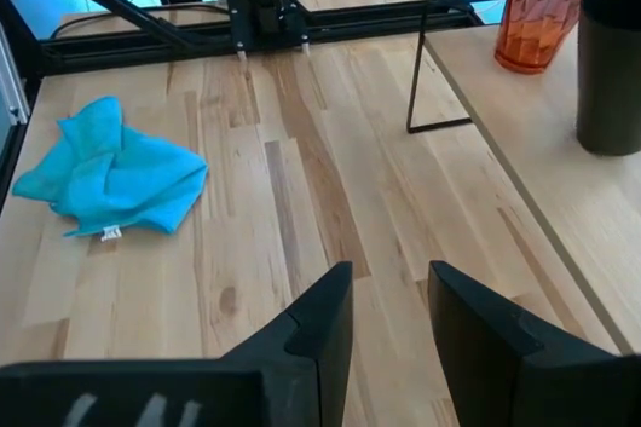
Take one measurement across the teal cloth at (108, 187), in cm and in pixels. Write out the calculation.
Real span: about 14.1 cm
Endpoints: (75, 235), (145, 134)
Apparent span = sqrt((145 - 75)^2 + (235 - 134)^2) = 123 px
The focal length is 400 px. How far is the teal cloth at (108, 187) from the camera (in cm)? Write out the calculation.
Depth = focal length * real span / apparent span = 400 * 14.1 / 123 = 45.9 cm
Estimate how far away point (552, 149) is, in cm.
35.2
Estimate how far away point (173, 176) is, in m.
0.473
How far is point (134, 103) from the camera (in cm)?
58.8
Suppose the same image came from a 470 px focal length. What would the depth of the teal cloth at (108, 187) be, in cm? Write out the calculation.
Depth = focal length * real span / apparent span = 470 * 14.1 / 123 = 53.9 cm
